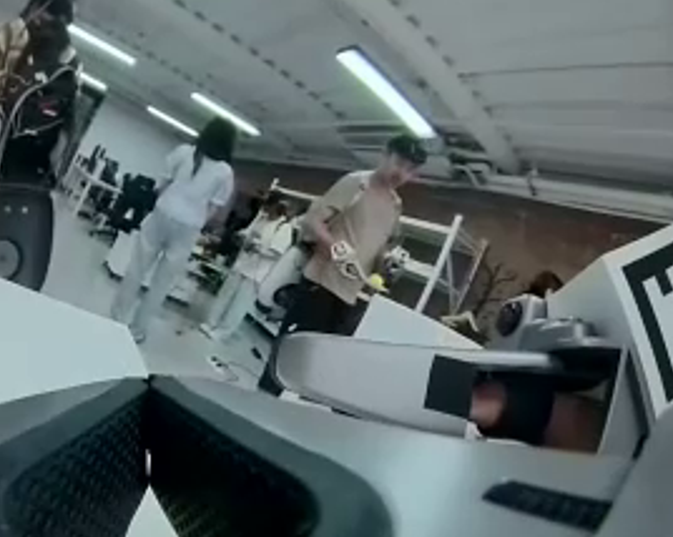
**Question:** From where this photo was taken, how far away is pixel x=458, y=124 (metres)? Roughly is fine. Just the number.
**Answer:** 3.82

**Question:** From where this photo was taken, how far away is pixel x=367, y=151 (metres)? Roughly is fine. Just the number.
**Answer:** 4.93

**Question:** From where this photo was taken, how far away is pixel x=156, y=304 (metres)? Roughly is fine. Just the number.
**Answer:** 2.40

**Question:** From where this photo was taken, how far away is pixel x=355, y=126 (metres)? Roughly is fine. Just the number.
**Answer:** 4.79

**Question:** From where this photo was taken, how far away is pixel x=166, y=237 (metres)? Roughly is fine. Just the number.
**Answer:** 2.28

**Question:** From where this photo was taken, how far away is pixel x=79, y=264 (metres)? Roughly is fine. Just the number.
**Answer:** 3.14

